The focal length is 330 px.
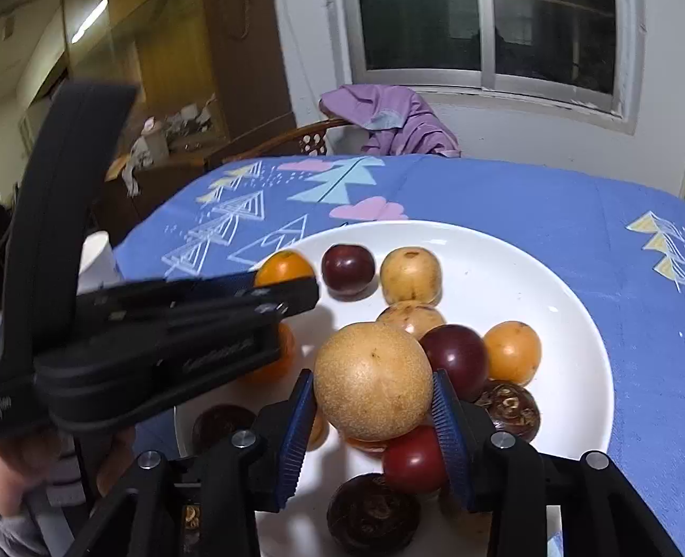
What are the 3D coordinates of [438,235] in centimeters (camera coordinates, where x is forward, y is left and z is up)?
(25.2, -7.6, 3.5)

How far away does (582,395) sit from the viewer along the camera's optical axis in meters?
0.14

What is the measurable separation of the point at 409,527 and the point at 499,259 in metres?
0.19

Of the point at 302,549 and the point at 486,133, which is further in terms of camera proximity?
the point at 486,133

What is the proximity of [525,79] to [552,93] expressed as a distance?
4.66 inches

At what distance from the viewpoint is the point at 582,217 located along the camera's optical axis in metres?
0.29

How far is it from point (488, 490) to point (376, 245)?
22.2cm

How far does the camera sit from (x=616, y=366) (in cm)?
16.2

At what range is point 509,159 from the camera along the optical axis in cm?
106.4

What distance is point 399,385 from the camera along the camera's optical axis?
10.4cm

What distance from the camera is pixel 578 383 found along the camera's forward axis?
0.473 feet

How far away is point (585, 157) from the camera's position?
905 mm

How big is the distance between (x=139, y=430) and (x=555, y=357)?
0.956 ft

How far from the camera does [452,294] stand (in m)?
0.23

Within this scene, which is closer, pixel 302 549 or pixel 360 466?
pixel 302 549

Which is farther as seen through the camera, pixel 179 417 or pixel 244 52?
pixel 244 52

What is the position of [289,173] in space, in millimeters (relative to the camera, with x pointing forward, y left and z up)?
(473, 82, 159)
